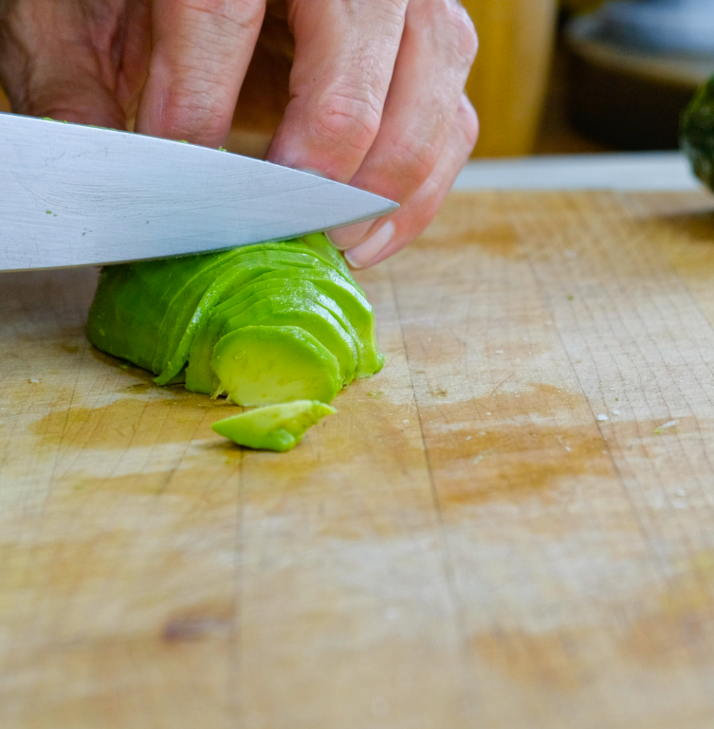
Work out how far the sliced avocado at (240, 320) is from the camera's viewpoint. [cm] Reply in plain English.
Approximately 32.8 cm.

